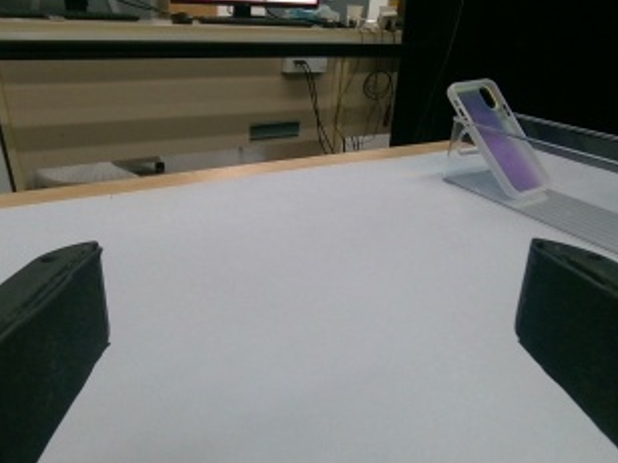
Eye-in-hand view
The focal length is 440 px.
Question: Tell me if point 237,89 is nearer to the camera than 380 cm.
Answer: yes

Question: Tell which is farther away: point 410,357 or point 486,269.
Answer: Point 486,269, it's more distant.

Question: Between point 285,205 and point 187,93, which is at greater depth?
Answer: I think point 187,93.

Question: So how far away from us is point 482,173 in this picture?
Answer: Close to 52.2 cm.

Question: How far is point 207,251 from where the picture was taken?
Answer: About 32.8 cm.

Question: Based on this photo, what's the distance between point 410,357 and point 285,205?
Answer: The distance is about 21.6 cm.

